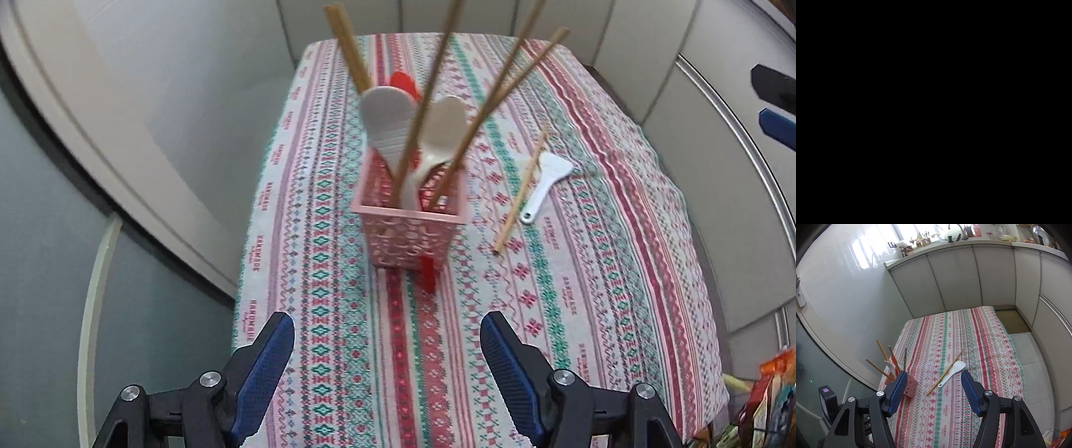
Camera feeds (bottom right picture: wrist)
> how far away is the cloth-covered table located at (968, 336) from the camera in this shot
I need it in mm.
478
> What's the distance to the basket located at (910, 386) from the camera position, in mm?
347
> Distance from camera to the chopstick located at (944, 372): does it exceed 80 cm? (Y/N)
N.
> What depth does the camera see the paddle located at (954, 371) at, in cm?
37.9
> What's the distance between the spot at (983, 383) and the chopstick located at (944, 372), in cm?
14.8
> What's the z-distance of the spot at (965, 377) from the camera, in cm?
9.9
